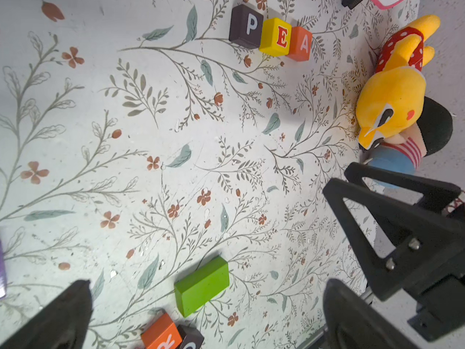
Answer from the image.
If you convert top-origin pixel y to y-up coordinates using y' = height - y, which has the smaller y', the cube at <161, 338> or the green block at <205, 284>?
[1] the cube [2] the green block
[1]

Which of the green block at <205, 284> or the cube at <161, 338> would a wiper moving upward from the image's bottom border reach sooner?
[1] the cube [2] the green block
[1]

